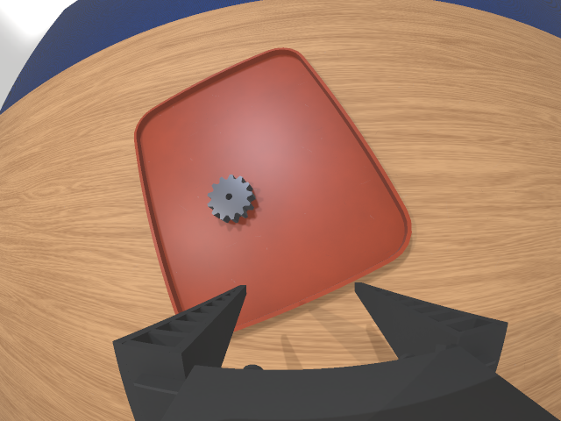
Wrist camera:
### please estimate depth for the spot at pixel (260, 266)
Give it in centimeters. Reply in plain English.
Roughly 22.9 centimetres.

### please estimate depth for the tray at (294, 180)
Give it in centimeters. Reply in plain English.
Roughly 24.6 centimetres.

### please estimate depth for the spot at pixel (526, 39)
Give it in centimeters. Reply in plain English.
Roughly 25.7 centimetres.

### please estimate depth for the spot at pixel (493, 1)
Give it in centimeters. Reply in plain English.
Roughly 129.0 centimetres.

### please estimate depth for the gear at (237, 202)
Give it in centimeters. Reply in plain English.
Roughly 23.5 centimetres.

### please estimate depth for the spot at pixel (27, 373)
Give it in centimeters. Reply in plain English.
Roughly 23.7 centimetres.

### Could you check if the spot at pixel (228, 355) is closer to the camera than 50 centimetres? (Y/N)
Y.

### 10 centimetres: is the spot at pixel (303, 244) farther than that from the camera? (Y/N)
Y.

